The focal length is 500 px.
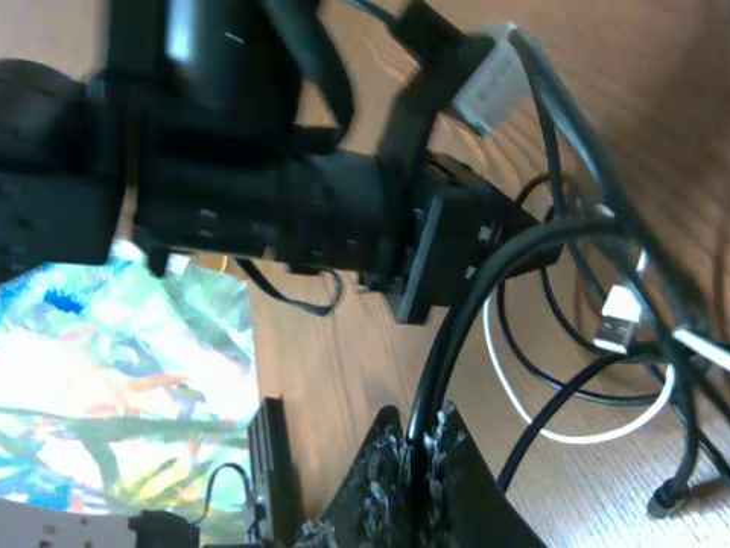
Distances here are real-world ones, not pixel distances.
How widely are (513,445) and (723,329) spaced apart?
134 mm

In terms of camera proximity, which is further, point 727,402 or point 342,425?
point 342,425

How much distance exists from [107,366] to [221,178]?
95.4cm

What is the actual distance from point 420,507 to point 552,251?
0.223 m

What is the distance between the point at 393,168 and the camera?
0.217 m

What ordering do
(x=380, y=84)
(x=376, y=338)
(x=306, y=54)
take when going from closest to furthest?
(x=306, y=54) → (x=376, y=338) → (x=380, y=84)

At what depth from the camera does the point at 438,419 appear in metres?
0.081

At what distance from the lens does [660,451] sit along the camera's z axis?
21.4 cm

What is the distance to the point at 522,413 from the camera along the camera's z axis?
0.289m

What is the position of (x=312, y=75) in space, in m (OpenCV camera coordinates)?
(-0.018, -0.071, 0.178)

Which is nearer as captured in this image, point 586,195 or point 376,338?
point 586,195

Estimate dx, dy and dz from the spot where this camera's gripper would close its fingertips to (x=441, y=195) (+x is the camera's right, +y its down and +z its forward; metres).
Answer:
(0.023, -0.065, 0.099)

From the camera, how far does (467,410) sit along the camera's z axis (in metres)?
0.332

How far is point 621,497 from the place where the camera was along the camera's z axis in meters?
0.225

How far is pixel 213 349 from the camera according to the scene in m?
1.048

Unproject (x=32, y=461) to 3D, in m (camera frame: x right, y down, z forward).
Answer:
(-0.697, 0.396, 1.089)

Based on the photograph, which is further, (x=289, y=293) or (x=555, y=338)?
(x=289, y=293)

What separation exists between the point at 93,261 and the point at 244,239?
53mm

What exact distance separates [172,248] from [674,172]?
0.803 ft

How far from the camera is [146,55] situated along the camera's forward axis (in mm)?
168

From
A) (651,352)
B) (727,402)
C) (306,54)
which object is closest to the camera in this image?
(306,54)

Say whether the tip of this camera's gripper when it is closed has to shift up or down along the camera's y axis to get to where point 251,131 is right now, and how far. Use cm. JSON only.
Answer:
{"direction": "up", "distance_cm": 8.6}

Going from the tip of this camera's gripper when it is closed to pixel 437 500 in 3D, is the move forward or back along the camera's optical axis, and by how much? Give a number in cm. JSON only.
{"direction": "back", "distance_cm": 3.4}

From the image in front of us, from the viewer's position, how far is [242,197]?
19.6 cm

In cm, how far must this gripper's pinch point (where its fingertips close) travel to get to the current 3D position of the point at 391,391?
33.1

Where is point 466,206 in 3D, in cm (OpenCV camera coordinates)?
(4.1, -2.7, 19.8)

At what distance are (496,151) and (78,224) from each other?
0.299m
